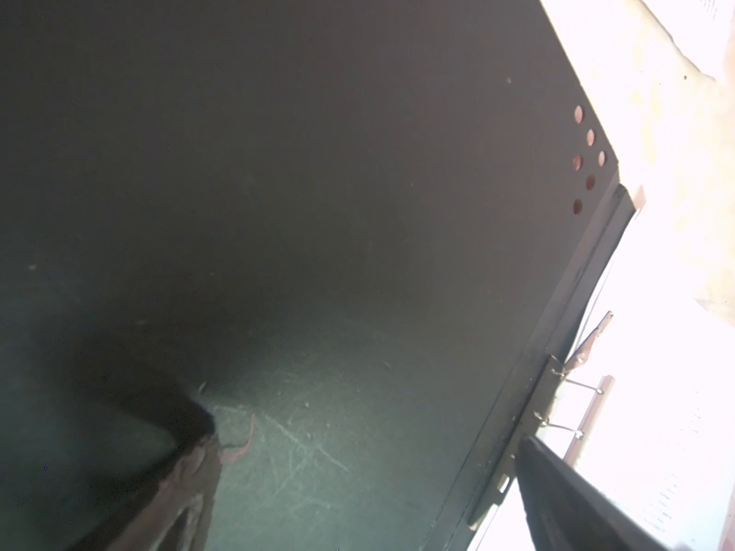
Depth comparison of the surface at (222, 210) and the surface at (689, 151): the farther is the surface at (689, 151).
The straight-line distance between the surface at (192, 525) and the surface at (431, 79) is 14.3 cm.
Between the surface at (719, 311) and the surface at (192, 525), the one that comes first in depth is the surface at (192, 525).
Taking depth into account, the surface at (689, 151) and the surface at (637, 161) are 6.8 cm apart.
The camera sees the surface at (637, 161) at a depth of 18.0 cm.
